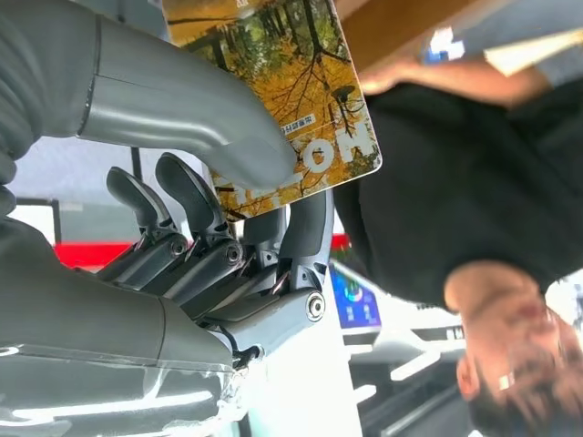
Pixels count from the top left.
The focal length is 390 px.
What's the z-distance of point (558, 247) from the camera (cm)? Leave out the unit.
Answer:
59.5
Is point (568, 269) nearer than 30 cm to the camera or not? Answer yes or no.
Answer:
no
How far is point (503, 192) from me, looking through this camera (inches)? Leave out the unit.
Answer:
24.1
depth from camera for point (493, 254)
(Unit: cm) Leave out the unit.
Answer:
61.7
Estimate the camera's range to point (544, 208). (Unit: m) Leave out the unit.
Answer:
0.594
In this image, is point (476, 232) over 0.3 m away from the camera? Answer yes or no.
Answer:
yes
